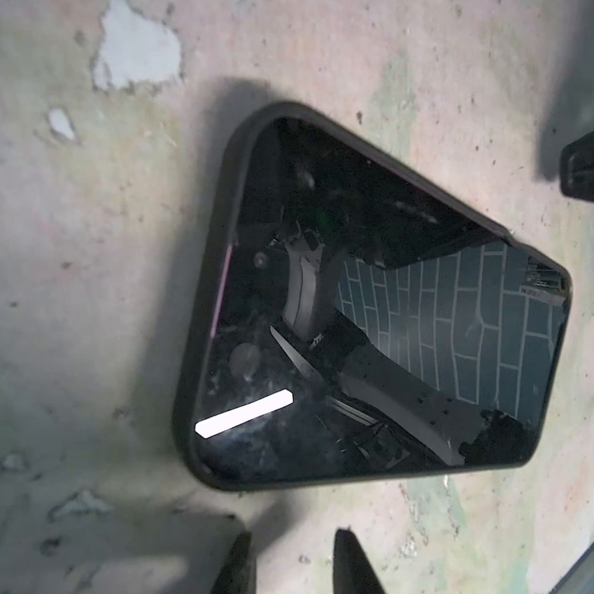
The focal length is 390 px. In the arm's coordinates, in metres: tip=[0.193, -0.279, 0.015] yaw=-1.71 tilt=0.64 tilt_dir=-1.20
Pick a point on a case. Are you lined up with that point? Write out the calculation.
Case: at (188, 403)
Where the gripper would land if it went straight down: (272, 531)
Offset right in the image ≈ -0.021 m
Offset up in the image ≈ 0.037 m
Image right, in the arm's axes = (cos(yaw), sin(yaw)) = (cos(-1.71), sin(-1.71)) = (-0.139, -0.990)
Image up, in the arm's axes = (-sin(yaw), cos(yaw)) = (0.990, -0.139)
Move = offset right × image right + offset up × image up = -0.021 × (-0.139, -0.990) + 0.037 × (0.990, -0.139) = (0.040, 0.016) m
New position = tip + move = (0.193, -0.279) + (0.040, 0.016) = (0.233, -0.263) m
Distance to move = √(0.040² + 0.016²) = 0.043 m
Lined up (within 0.02 m)? 0.043 ≥ 0.02, so no
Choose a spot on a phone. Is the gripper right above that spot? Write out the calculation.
Phone: at (383, 318)
Where the gripper would land if it went straight down: (272, 531)
Offset right in the image ≈ 0.031 m
Offset up in the image ≈ 0.050 m
Image right, in the arm's axes = (cos(yaw), sin(yaw)) = (cos(-1.71), sin(-1.71)) = (-0.139, -0.990)
Image up, in the arm's axes = (-sin(yaw), cos(yaw)) = (0.990, -0.139)
Move = offset right × image right + offset up × image up = 0.031 × (-0.139, -0.990) + 0.050 × (0.990, -0.139) = (0.045, -0.038) m
New position = tip + move = (0.193, -0.279) + (0.045, -0.038) = (0.238, -0.317) m
Distance to move = √(0.045² + (-0.038)²) = 0.059 m
Lined up (within 0.02 m)? 0.059 ≥ 0.02, so no
